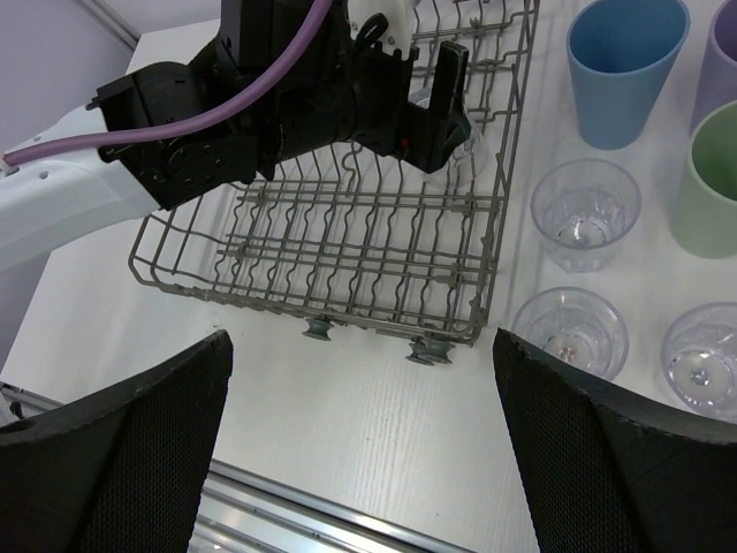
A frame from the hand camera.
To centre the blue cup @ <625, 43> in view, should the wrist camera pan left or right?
right
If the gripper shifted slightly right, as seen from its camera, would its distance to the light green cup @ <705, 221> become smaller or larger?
smaller
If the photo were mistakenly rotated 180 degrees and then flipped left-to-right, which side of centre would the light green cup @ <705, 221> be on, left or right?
right
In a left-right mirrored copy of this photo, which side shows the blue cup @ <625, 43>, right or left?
left
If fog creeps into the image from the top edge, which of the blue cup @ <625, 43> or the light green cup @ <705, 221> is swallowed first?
the blue cup
